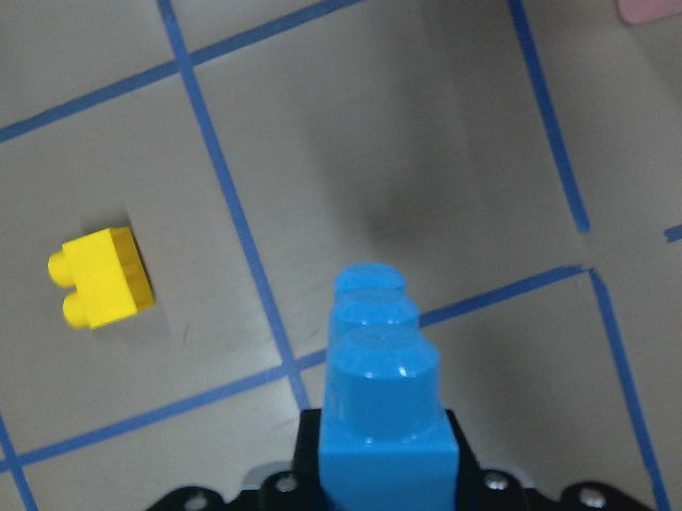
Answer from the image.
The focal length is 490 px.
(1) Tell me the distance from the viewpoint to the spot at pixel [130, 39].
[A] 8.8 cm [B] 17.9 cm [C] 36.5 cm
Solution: [C] 36.5 cm
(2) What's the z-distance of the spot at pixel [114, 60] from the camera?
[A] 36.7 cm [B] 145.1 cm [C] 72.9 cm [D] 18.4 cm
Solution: [A] 36.7 cm
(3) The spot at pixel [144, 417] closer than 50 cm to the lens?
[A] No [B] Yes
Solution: [B] Yes
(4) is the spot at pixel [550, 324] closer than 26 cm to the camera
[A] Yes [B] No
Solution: [B] No
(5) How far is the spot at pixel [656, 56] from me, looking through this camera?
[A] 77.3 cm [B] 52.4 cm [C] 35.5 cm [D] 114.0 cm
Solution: [C] 35.5 cm
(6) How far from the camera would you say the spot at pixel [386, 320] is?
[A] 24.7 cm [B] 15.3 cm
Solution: [B] 15.3 cm
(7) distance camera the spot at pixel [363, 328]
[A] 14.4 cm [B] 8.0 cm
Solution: [A] 14.4 cm
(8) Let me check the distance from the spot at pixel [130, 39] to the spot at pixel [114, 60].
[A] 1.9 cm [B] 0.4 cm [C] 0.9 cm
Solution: [A] 1.9 cm
